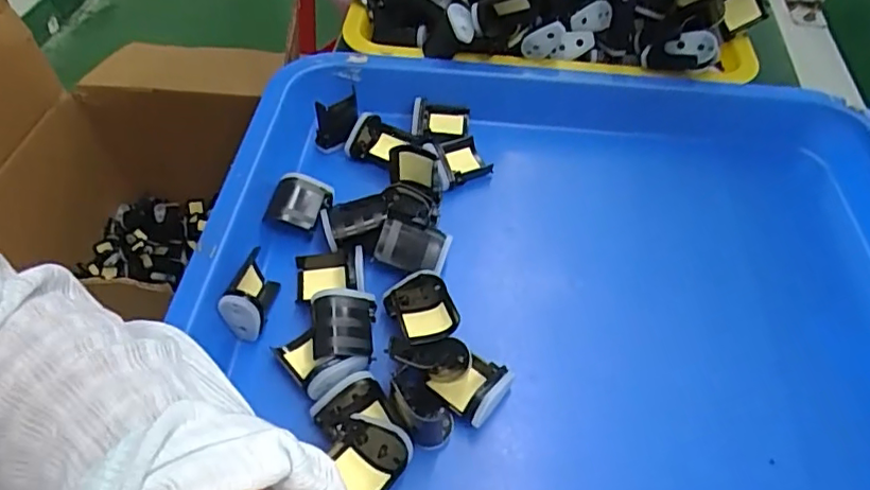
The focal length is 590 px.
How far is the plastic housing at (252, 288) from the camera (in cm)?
33.0
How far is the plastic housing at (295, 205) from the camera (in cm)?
38.2
